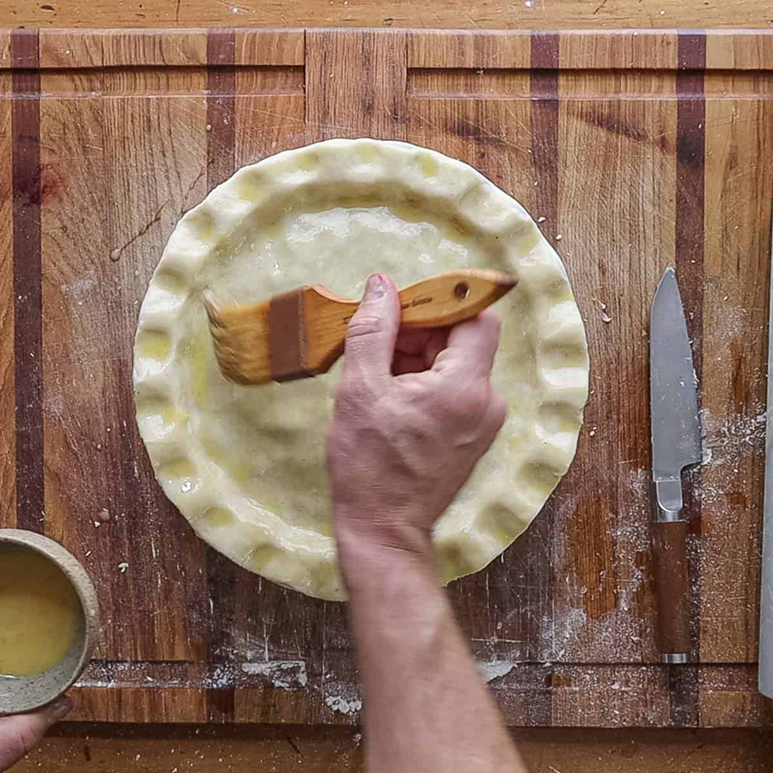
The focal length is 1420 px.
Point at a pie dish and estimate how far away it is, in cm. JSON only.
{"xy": [288, 424], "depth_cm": 83.4}
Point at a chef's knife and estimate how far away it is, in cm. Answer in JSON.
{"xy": [671, 461], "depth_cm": 88.3}
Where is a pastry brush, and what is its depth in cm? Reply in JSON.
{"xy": [326, 318], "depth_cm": 76.0}
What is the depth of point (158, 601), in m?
0.902
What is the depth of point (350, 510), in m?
0.697
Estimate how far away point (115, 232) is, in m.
0.898
